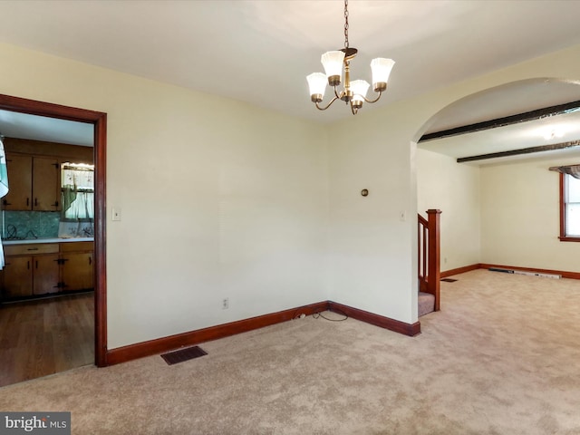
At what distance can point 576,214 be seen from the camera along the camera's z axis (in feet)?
20.6

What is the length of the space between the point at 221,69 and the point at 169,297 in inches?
83.1

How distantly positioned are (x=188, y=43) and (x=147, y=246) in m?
1.72

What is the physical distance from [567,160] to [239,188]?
6899mm

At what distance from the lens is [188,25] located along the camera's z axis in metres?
2.01

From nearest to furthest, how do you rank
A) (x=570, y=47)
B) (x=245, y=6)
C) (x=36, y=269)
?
(x=245, y=6) → (x=570, y=47) → (x=36, y=269)

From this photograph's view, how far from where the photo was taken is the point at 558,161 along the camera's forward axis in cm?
642

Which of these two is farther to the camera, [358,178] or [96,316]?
[358,178]

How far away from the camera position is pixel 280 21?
1.95 metres

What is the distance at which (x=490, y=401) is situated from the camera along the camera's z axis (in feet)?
6.86

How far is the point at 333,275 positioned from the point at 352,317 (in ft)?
1.90

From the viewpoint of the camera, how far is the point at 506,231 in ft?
23.3

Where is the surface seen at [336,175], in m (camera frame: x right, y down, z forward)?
(0.62, -0.56, 4.11)

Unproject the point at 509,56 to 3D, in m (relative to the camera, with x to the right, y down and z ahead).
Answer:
(1.71, -1.25, 2.40)

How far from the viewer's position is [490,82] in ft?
8.84

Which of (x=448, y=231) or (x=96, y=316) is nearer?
(x=96, y=316)

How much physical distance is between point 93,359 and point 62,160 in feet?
12.9

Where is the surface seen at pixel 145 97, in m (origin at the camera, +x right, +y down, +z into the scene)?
(-1.31, -1.09, 2.80)

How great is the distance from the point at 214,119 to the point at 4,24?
1624 millimetres

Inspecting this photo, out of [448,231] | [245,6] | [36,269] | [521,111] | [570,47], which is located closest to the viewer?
[245,6]

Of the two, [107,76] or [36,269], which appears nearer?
[107,76]

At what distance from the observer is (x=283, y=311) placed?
3725 millimetres

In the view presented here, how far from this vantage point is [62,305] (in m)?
4.40
